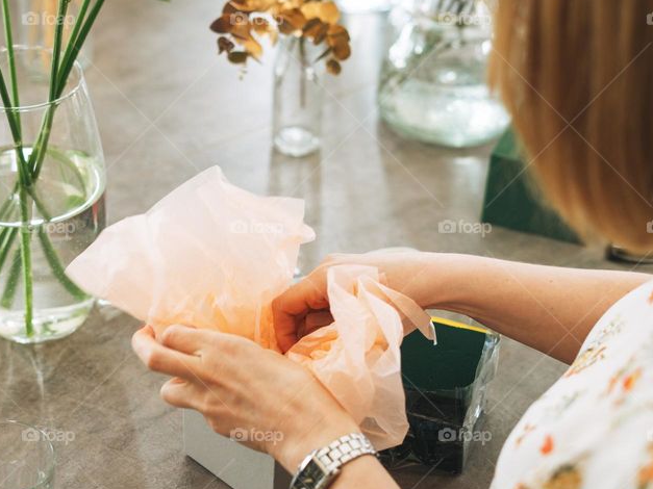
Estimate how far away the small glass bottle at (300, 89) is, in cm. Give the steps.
Edge pixels: (299, 37), (296, 157)
Actual span: about 17.5 cm
Span in pixels = sqrt((299 - 296)^2 + (157 - 37)^2) = 120 px
Focal length: about 1030 px
Distance from the camera = focal length * actual span / span in pixels = 1030 * 17.5 / 120 = 150.2 cm
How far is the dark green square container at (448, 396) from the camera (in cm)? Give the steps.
Edge pixels: (456, 322), (427, 469)
Actual span: about 14.7 cm
Span in pixels = sqrt((456 - 427)^2 + (469 - 322)^2) = 150 px
Distance from the camera = focal length * actual span / span in pixels = 1030 * 14.7 / 150 = 100.9 cm
